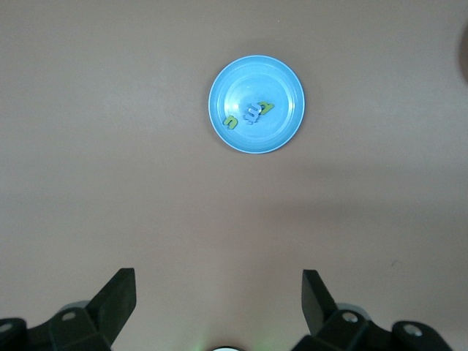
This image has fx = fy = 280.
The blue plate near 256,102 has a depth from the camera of 606 millimetres.
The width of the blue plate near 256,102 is 200 millimetres.
